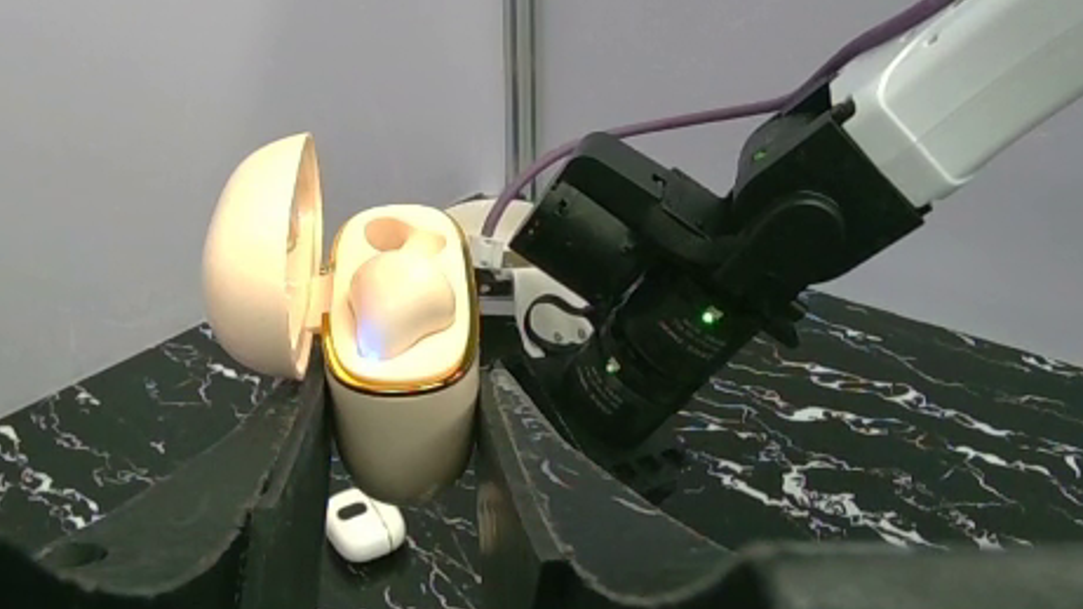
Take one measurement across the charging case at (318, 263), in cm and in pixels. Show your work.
Physical size ~ 4.8 cm
Opposite edges: (233, 175), (470, 420)
Size in the image = sqrt((470 - 233)**2 + (420 - 175)**2) = 341 px
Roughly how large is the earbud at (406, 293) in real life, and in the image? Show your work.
Physical size ~ 1.4 cm
Opposite edges: (351, 305), (450, 284)
Size in the image = sqrt((450 - 351)**2 + (305 - 284)**2) = 101 px
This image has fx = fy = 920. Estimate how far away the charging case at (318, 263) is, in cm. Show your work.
Distance from the camera = focal length * physical size / size in the image = 920 * 4.8 / 341 = 13.0 cm
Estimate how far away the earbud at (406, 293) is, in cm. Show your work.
Distance from the camera = focal length * physical size / size in the image = 920 * 1.4 / 101 = 12.8 cm
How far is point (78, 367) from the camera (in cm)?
75.9
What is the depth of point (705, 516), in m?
0.569
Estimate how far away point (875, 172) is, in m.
0.356
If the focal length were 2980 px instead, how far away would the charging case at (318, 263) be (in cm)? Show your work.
Distance from the camera = focal length * physical size / size in the image = 2980 * 4.8 / 341 = 41.9 cm
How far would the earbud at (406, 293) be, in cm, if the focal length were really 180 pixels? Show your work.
Distance from the camera = focal length * physical size / size in the image = 180 * 1.4 / 101 = 2.5 cm
